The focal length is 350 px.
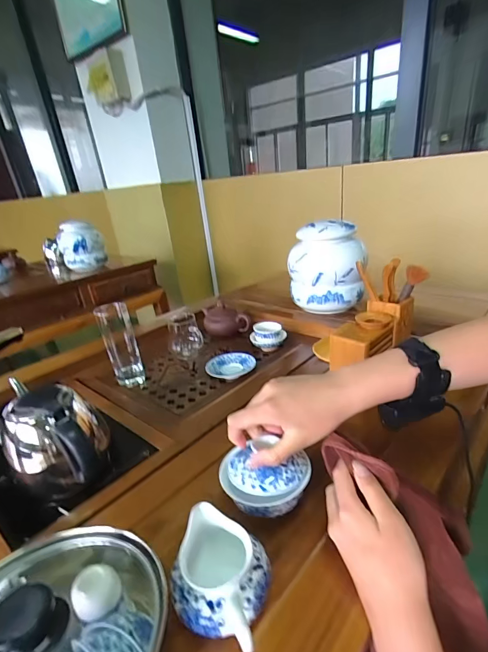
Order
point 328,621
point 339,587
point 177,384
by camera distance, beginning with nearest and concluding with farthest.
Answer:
point 328,621 → point 339,587 → point 177,384

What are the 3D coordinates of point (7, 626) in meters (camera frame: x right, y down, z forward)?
(-0.139, 0.179, 0.197)

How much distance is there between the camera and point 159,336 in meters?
0.923

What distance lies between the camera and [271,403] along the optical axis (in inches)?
12.50

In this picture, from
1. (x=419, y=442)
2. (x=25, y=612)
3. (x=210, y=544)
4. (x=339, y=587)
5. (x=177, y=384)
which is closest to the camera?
(x=25, y=612)

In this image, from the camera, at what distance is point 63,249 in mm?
1842

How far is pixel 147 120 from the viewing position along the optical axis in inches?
97.59

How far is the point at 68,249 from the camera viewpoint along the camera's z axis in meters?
1.810

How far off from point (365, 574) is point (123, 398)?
546mm

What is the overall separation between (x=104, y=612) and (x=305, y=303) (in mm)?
744

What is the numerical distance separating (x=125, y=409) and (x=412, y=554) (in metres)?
0.524

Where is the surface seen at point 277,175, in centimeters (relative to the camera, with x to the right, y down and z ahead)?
(20.1, -81.2, 203.9)

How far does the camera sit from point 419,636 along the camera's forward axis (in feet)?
0.669

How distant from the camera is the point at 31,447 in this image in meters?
0.486

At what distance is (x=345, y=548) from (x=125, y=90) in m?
2.739

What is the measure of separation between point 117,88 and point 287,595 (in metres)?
2.794

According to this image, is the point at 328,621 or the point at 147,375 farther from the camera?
the point at 147,375

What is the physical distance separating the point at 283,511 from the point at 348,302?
640 millimetres

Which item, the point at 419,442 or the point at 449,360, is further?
the point at 419,442

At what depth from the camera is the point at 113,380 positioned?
0.778 metres

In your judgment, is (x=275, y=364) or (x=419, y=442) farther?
(x=275, y=364)

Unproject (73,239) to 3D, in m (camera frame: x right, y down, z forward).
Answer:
(-0.792, -0.388, 1.770)

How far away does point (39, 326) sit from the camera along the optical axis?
1.679 m
